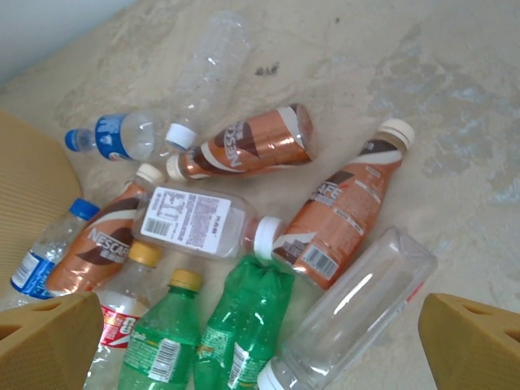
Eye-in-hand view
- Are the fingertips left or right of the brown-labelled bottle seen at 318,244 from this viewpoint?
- Left.
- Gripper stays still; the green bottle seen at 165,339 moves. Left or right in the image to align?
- Right.
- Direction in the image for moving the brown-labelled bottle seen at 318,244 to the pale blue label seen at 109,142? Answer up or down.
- Up.
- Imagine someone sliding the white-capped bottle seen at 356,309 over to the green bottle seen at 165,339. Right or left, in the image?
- Left.
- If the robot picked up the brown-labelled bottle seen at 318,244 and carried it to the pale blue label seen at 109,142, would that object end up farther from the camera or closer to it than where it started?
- Farther.
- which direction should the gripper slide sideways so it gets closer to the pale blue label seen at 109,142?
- Left.
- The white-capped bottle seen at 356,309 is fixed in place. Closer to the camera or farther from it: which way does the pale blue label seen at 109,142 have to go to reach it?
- Closer.
